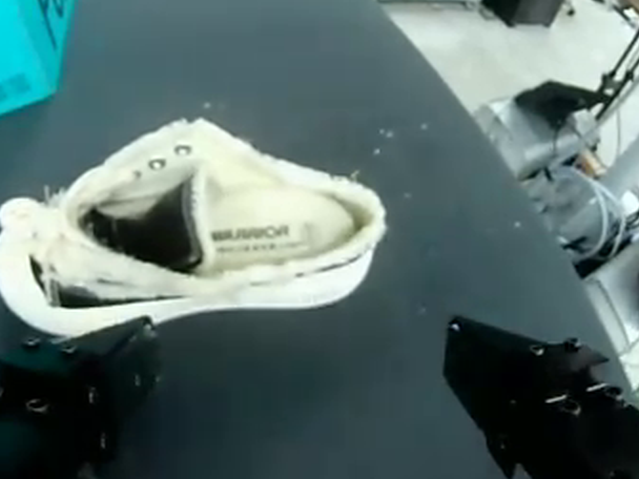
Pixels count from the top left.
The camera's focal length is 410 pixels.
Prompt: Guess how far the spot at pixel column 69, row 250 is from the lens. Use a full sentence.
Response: The spot at pixel column 69, row 250 is at a depth of 186 mm.

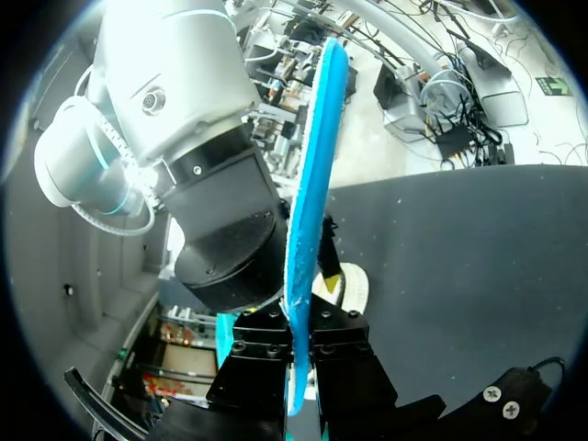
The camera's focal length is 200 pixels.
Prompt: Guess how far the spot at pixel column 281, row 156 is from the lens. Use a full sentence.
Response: The spot at pixel column 281, row 156 is at a depth of 3130 mm.

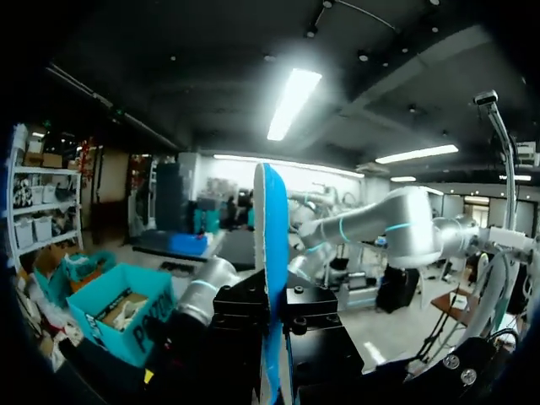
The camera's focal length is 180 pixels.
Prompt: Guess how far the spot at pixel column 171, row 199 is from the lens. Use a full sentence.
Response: The spot at pixel column 171, row 199 is at a depth of 1663 mm.

